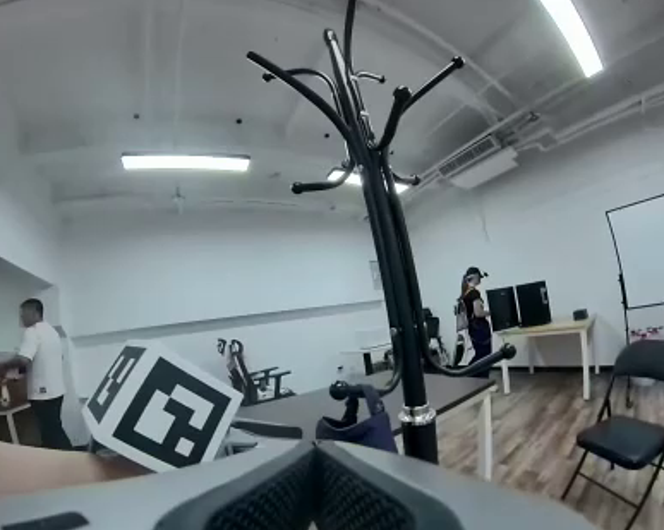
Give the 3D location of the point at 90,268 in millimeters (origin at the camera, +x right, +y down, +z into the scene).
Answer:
(-3071, -102, 2573)

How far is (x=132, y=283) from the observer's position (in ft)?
9.147

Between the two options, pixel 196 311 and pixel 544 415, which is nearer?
pixel 544 415

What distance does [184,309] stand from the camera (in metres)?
3.003

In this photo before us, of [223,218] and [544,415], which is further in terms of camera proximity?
[223,218]

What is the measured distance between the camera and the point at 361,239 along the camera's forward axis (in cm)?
466.6

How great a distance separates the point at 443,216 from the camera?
4.183m

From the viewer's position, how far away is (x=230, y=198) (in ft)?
11.431

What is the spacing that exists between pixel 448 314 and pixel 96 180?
17.610ft

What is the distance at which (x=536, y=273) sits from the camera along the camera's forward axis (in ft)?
9.650

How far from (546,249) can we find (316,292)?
321.2cm

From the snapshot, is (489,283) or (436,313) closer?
(489,283)

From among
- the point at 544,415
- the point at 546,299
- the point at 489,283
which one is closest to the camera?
the point at 544,415

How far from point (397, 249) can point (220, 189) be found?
3.625m

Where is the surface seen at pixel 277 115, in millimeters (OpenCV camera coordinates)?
(-559, -1622, 2663)

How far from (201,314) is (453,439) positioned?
3.170 meters

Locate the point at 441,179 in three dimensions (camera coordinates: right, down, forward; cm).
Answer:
(159.2, -128.3, 370.5)

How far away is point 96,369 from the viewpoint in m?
2.291

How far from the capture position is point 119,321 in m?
2.589

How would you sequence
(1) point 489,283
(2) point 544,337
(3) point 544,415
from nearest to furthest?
(3) point 544,415
(2) point 544,337
(1) point 489,283

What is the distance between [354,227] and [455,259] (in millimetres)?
1783

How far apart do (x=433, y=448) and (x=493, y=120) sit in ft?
11.883

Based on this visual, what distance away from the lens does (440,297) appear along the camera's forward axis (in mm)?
4197
